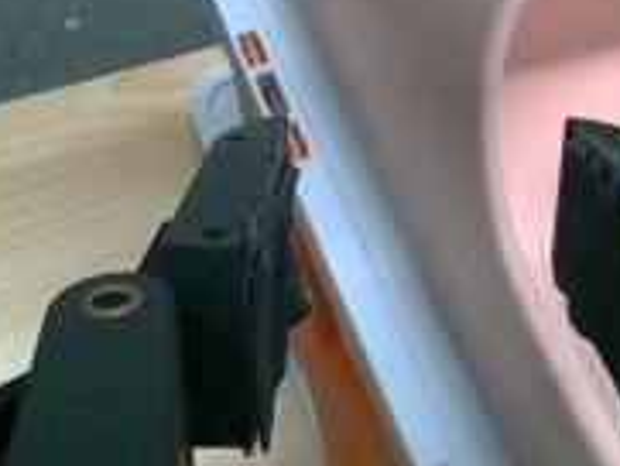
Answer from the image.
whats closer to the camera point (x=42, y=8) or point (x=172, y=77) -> Point (x=172, y=77).
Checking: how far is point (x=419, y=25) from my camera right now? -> 148 mm.
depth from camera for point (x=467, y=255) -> 155 mm.
